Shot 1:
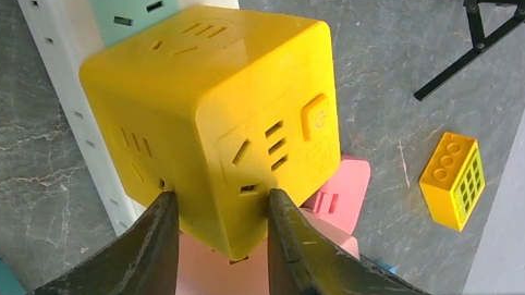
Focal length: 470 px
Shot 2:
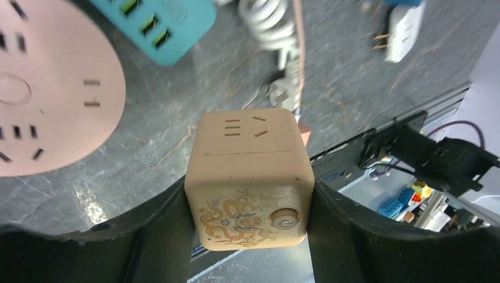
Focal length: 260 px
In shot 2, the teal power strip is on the left.
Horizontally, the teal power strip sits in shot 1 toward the left.
